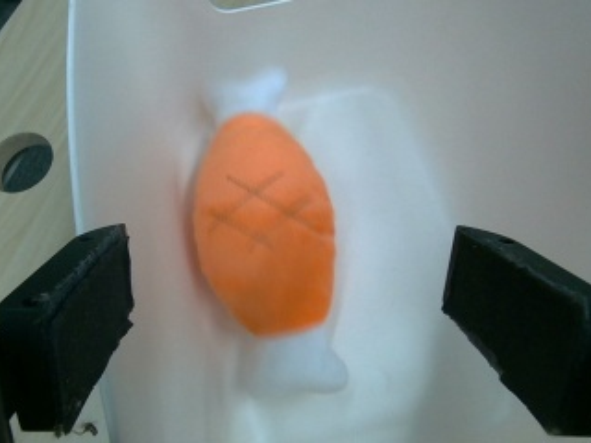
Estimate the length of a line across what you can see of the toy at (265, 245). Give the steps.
Actual span ~ 20.0 cm
Opposite edges: (252, 79), (277, 392)
Span in the image = sqrt((277 - 252)**2 + (392 - 79)**2) = 314 px
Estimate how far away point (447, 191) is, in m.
0.258
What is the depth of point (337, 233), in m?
0.255
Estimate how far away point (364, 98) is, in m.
0.283
